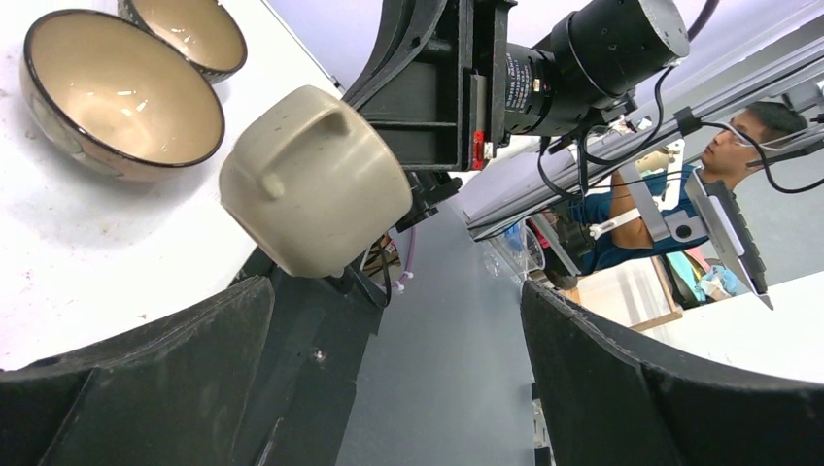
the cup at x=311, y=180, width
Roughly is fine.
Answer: A grasp on the cup at x=311, y=180 requires a jaw opening of about 0.06 meters.
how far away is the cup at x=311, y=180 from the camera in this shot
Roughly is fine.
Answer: Seen from the camera, the cup at x=311, y=180 lies at a depth of 0.14 meters.
